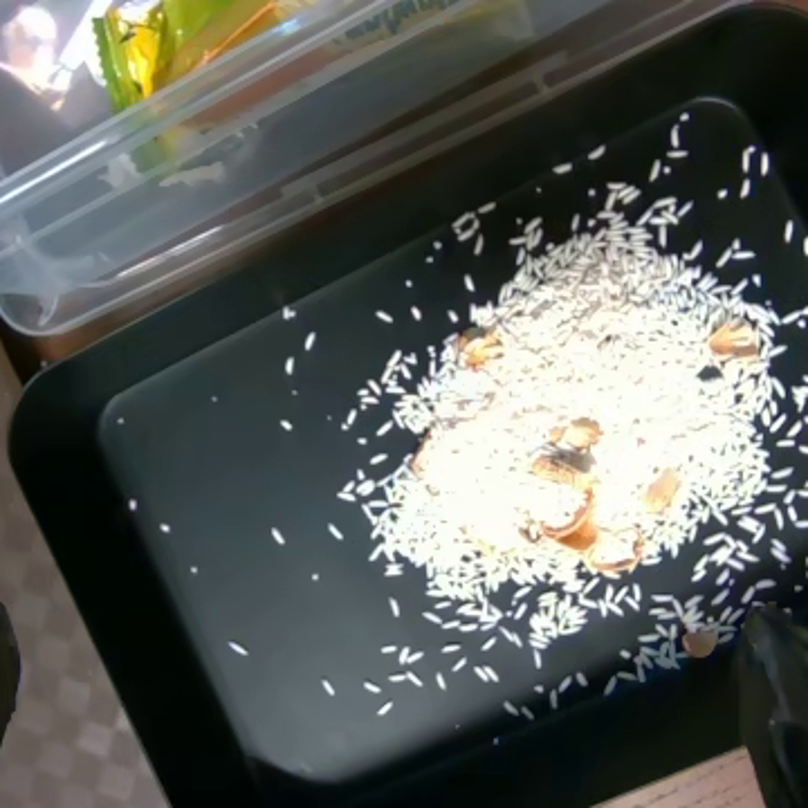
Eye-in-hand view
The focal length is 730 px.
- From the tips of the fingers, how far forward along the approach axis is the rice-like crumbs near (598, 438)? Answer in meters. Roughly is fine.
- Roughly 0.14 m.
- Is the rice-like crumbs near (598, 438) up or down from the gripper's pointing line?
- Down.
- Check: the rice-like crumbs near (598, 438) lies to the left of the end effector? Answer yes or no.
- No.
